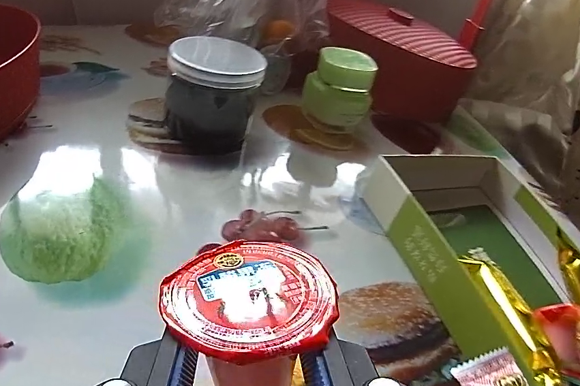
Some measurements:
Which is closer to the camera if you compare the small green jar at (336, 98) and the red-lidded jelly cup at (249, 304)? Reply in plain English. Between the small green jar at (336, 98) and the red-lidded jelly cup at (249, 304), the lens is nearest to the red-lidded jelly cup.
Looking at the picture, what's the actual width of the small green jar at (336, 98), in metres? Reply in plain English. The width across the small green jar at (336, 98) works out to 0.057 m.
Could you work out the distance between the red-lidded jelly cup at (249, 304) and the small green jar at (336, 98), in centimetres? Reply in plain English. The segment joining the red-lidded jelly cup at (249, 304) and the small green jar at (336, 98) has a length of 26.9 cm.
